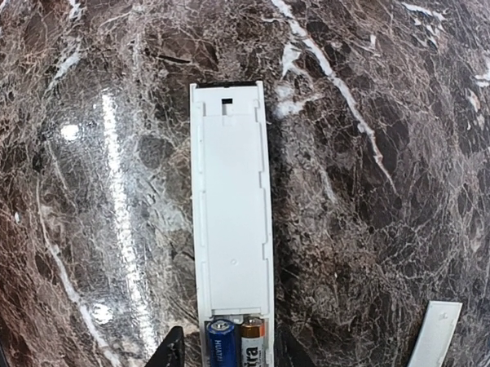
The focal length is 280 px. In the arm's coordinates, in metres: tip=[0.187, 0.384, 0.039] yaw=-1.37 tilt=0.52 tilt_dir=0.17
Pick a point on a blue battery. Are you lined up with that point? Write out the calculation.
Blue battery: at (223, 356)
Going straight down, the gripper lands at: (229, 338)
Offset right in the picture ≈ -0.003 m
Offset up in the picture ≈ -0.008 m
Picture right, in the arm's axes = (cos(yaw), sin(yaw)) = (cos(-1.37), sin(-1.37)) = (0.199, -0.980)
Picture up, in the arm's axes = (-sin(yaw), cos(yaw)) = (0.980, 0.199)
Move = offset right · picture right + offset up · picture up = -0.003 · (0.199, -0.980) + (-0.008) · (0.980, 0.199) = (-0.008, 0.001) m
New position = tip + move = (0.187, 0.384) + (-0.008, 0.001) = (0.179, 0.385) m
Distance to move = √((-0.008)² + 0.001²) = 0.008 m
Lined up (within 0.02 m)? 0.008 < 0.02, so yes
